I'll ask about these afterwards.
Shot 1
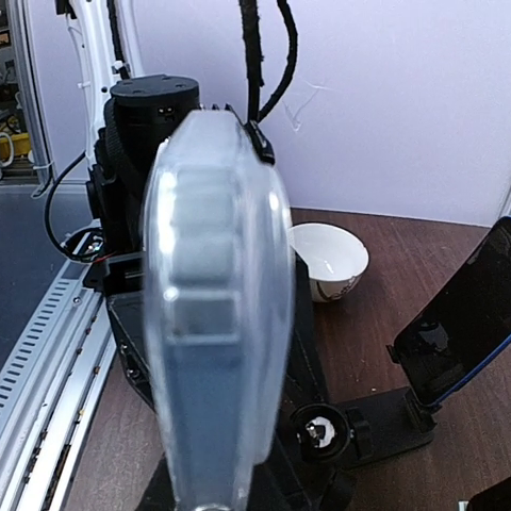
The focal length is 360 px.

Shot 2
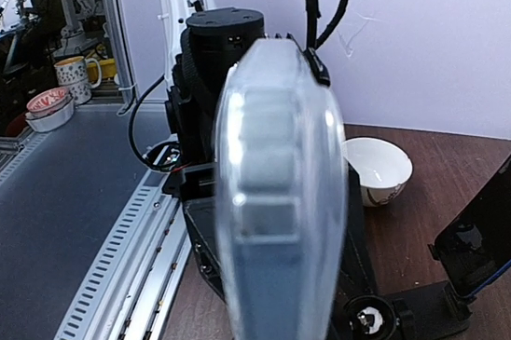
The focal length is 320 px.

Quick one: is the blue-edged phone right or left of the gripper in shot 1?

Right.

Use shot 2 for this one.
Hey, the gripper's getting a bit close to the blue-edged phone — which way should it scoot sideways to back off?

Left.

